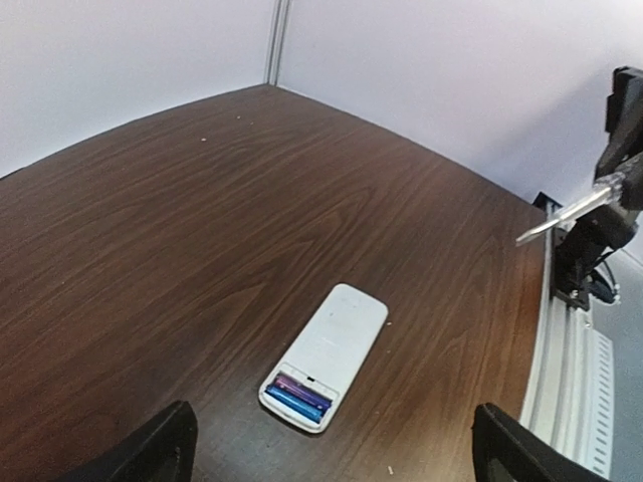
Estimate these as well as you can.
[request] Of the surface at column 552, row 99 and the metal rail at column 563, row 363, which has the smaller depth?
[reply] metal rail at column 563, row 363
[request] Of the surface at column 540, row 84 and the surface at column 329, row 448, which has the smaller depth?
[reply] surface at column 329, row 448
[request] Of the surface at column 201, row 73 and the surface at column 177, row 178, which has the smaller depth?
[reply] surface at column 177, row 178
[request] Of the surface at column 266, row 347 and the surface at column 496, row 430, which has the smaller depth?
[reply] surface at column 496, row 430
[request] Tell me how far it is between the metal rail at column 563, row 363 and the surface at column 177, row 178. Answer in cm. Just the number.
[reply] 52.2
